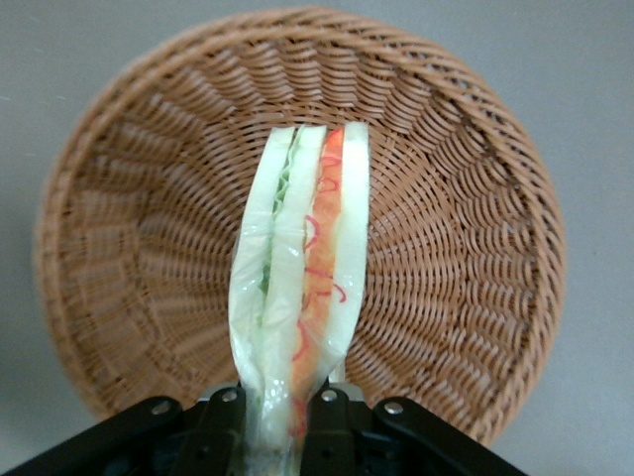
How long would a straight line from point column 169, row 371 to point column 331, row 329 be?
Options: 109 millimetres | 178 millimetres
178 millimetres
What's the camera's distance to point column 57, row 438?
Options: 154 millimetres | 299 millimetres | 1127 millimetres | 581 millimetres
299 millimetres
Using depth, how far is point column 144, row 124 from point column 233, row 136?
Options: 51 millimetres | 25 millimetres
51 millimetres
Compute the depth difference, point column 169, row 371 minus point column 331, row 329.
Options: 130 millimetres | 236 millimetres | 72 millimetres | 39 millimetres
130 millimetres
